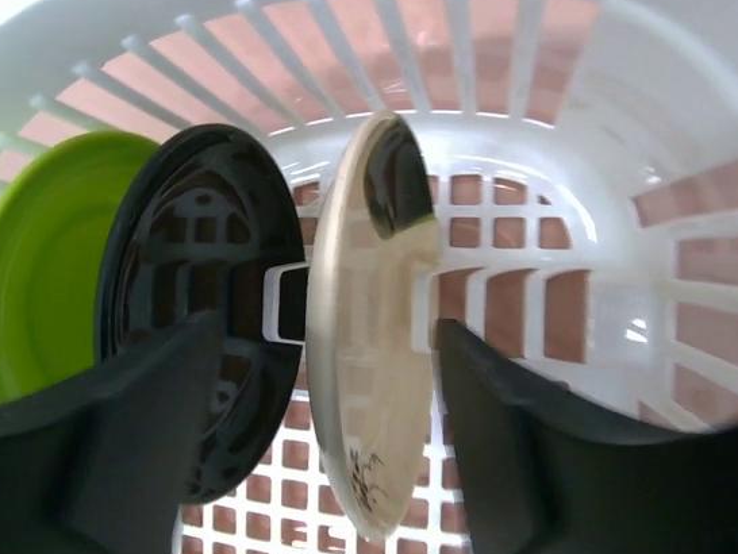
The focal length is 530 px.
<question>Depth to pixel (139, 364), please. A rough figure will do.</question>
<answer>~100 mm</answer>
<question>Distance of pixel (89, 215) from the lens? A rough figure will do.</question>
<answer>~217 mm</answer>
<question>What's the range from the camera to pixel (102, 14)? A rough figure will do.</question>
<answer>~163 mm</answer>
